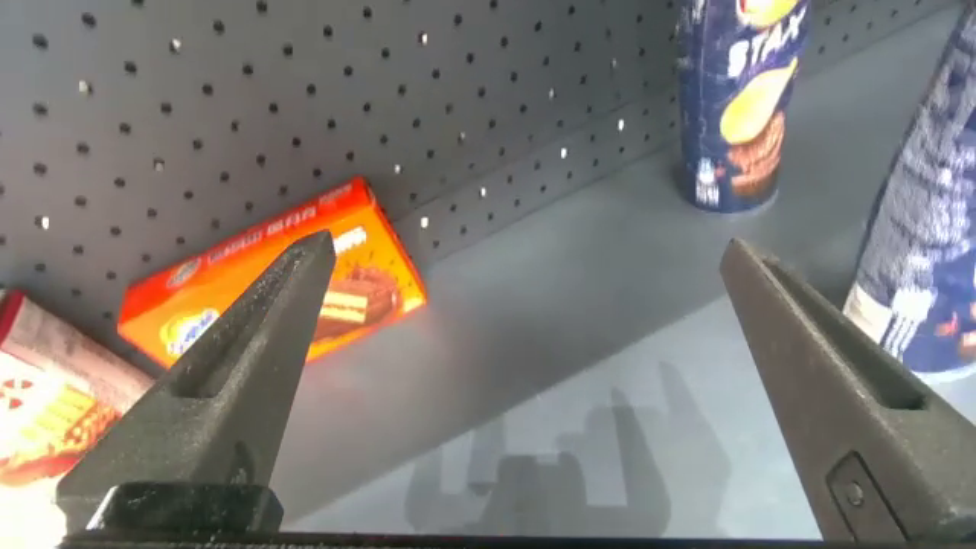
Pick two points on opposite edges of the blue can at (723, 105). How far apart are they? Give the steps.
Real size ≈ 6.2 cm
Edge pixels: (680, 105), (786, 105)
Size in the image = 786 − 680 = 106 px
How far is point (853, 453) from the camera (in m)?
0.08
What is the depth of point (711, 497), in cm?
24.7
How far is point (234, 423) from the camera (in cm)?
7.9
